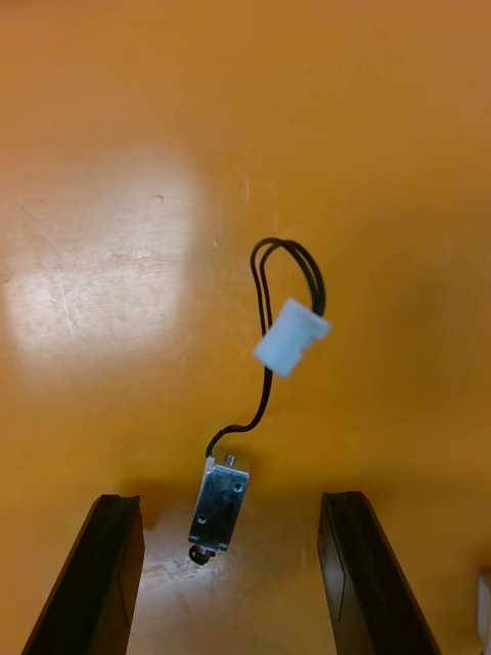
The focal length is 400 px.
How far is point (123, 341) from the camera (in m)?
0.105
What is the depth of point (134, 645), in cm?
11.4
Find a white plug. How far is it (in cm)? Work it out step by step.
Location: (296, 329)
Edge pixels: (272, 371), (311, 311)
Span in pixels = sqrt((311 - 272)^2 + (371 - 311)^2) = 72 px
Physical span ≈ 1.8 cm
Depth = focal length * physical span / span in pixels = 400 * 1.8 / 72 = 10.0 cm
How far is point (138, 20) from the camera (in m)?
0.096
